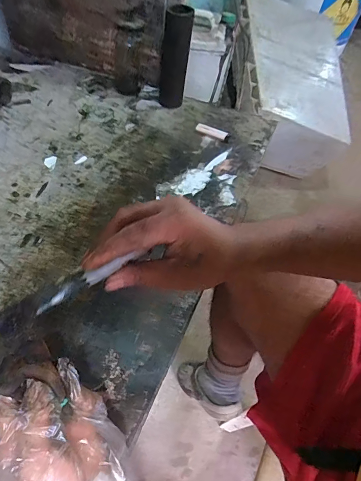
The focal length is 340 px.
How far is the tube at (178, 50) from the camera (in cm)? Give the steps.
Opposite edges: (181, 4), (167, 108)
True size ≈ 22.8 cm
Apparent size = √((181 − 167)² + (108 − 4)²) = 105 px
Depth = focal length × true size / apparent size = 340 × 22.8 / 105 = 73.8 cm
